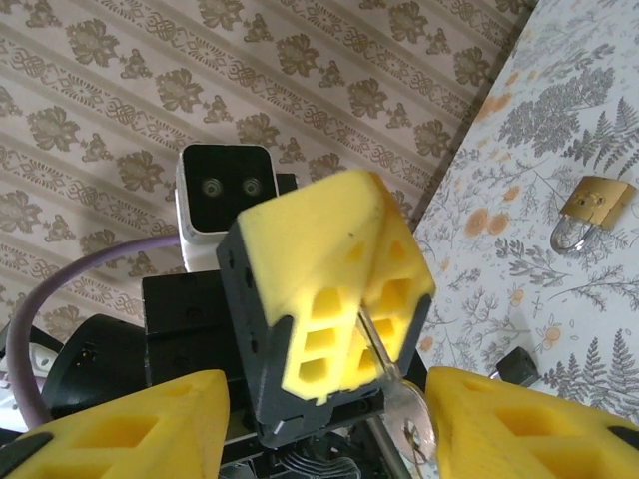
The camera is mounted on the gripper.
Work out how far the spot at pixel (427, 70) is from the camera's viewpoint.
About 67.0 centimetres.
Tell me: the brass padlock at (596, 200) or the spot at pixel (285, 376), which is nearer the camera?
The spot at pixel (285, 376).
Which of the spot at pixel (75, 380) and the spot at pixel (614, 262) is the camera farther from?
The spot at pixel (614, 262).
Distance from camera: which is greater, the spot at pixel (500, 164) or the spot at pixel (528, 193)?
The spot at pixel (500, 164).
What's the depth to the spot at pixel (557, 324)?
About 32.0 centimetres.
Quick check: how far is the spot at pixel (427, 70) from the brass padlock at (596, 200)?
About 43.9 centimetres.
